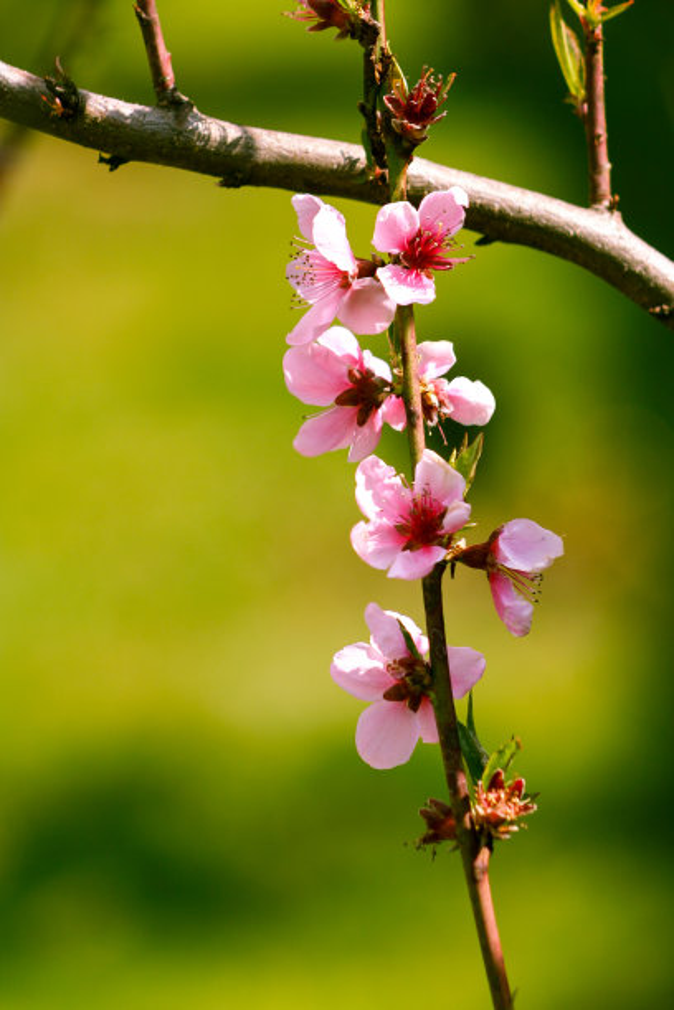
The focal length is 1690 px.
> Length of the straight line joining the blossom cluster seen at (387, 494) and the open blossom facing camera seen at (397, 687), in centimetres?
From the blossom cluster seen at (387, 494) to the open blossom facing camera seen at (397, 687) it is 4.1cm.
> How wide does the open blossom facing camera seen at (397, 687) measure, in centimetres?
In reality, the open blossom facing camera seen at (397, 687) is 3.2cm wide.
> Exceeds 3cm in width: the pink petal seen at (318, 370)? (yes/no)
No
> Estimate the physical length of the blossom cluster seen at (387, 494) from the picture. (Unit: centimetres)
The maximum extent of the blossom cluster seen at (387, 494) is roughly 11.4cm.
